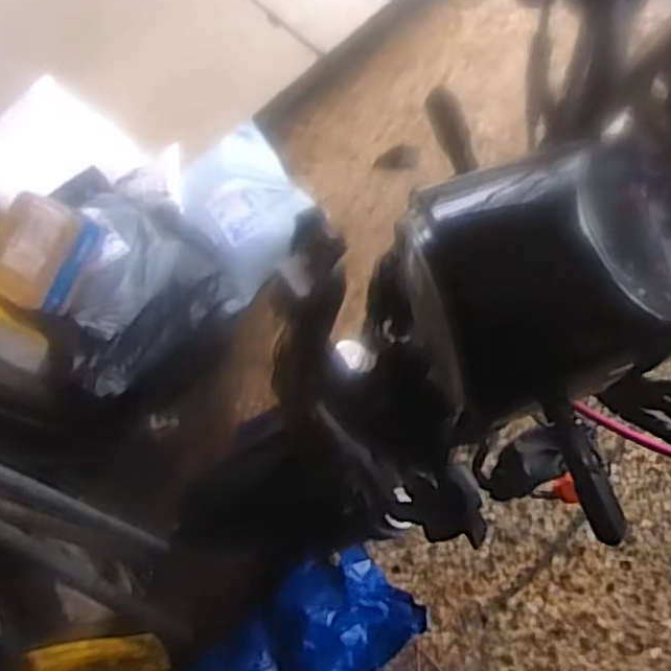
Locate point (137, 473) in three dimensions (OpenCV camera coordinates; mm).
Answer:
(-376, 276, 1654)

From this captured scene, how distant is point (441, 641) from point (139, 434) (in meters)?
0.706

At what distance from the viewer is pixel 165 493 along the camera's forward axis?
5.491ft

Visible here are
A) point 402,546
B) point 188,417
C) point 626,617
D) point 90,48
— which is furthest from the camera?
point 90,48

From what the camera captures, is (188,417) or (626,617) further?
(188,417)

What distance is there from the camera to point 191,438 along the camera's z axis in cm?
165.9

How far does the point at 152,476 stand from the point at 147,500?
2.00 inches

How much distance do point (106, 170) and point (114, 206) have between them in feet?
0.367

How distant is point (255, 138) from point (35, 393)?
2.208ft

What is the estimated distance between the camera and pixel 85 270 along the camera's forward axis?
140.9 centimetres

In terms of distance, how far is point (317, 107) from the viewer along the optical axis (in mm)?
1756

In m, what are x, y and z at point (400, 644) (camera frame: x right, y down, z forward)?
(0.121, 0.535, 1.349)

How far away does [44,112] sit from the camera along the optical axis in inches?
68.60

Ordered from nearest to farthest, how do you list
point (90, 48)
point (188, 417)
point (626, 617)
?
point (626, 617), point (188, 417), point (90, 48)

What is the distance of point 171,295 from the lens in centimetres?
146.1

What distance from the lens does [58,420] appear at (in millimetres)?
1541

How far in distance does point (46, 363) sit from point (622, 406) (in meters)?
1.195

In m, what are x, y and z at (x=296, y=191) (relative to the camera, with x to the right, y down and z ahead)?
(-0.071, -0.303, 1.667)

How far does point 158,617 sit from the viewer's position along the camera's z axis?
1.473 meters

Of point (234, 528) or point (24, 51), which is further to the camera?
point (24, 51)

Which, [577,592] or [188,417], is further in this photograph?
[188,417]

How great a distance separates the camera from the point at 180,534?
4.774ft

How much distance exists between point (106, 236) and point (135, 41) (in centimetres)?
64.7
